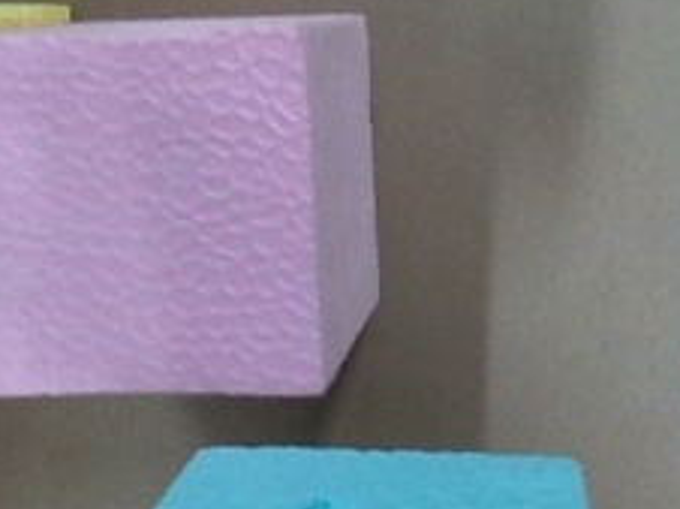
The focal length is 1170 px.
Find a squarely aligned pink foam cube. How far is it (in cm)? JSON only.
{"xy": [163, 179], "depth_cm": 18.1}
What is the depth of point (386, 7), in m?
0.233
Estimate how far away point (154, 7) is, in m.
0.236
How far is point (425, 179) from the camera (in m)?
0.242
